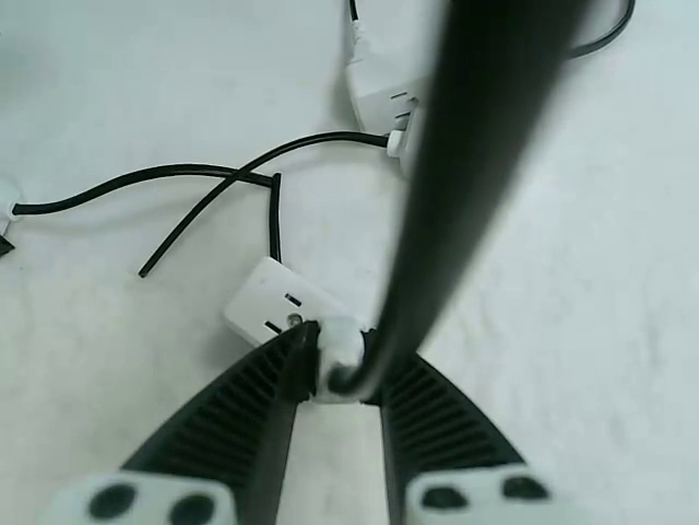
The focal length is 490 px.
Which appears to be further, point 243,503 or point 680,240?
point 680,240

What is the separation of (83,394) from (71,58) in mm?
177

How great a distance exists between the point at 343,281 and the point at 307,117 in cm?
8.2

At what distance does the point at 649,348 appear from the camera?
17.3 centimetres

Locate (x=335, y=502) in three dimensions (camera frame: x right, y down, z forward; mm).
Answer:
(-9, 82, 169)

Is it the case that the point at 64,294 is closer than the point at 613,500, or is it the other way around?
the point at 613,500

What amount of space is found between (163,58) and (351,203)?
0.131 metres

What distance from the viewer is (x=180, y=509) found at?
0.069m

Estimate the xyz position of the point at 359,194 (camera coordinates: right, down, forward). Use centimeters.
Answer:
(-0.1, -2.9, 20.9)

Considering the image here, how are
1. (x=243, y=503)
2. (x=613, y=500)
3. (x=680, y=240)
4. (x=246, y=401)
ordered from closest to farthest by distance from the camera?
(x=243, y=503) → (x=246, y=401) → (x=613, y=500) → (x=680, y=240)

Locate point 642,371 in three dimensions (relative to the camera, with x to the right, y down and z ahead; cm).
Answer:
(9.7, 3.7, 17.0)

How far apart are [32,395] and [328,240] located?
0.439 ft

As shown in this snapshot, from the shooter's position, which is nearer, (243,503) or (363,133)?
(243,503)

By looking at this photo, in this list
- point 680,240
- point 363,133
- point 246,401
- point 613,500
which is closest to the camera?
point 246,401

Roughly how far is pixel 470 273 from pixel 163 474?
0.137m

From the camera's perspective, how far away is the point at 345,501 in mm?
169

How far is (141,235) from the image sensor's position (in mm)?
216

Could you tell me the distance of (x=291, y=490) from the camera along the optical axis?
173 millimetres

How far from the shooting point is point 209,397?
99mm

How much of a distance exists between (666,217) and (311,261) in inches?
5.43

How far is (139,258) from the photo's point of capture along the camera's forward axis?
21.2 centimetres

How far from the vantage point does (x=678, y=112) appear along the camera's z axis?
202mm

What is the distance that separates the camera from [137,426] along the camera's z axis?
0.188 m
